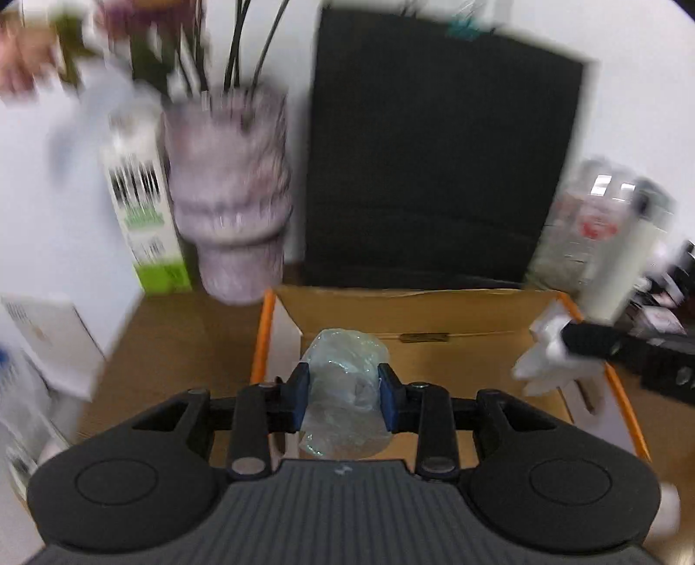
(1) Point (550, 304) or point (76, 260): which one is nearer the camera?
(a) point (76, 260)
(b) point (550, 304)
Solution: b
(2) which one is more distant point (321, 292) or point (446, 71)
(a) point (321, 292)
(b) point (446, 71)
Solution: a
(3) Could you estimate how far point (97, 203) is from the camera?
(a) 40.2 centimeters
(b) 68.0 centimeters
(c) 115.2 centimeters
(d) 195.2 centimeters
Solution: a
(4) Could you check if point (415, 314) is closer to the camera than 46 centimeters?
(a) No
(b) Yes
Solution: b
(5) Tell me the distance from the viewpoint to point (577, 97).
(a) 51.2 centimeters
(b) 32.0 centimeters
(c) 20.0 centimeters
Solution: c
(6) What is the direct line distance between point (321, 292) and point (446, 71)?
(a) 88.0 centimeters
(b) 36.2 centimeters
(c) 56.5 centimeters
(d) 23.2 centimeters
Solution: d
